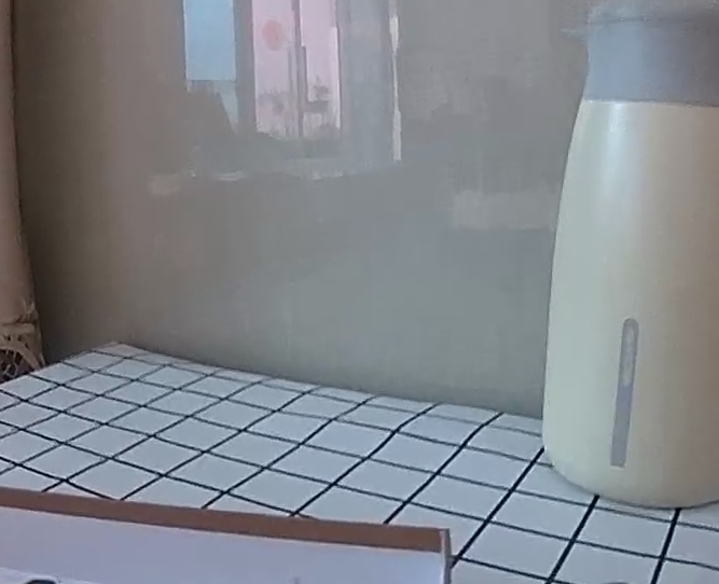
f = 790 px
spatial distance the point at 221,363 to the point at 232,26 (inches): 11
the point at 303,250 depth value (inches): 25
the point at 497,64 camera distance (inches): 21
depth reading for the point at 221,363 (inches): 27
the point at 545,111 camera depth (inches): 20
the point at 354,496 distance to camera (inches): 17
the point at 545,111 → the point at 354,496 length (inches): 11
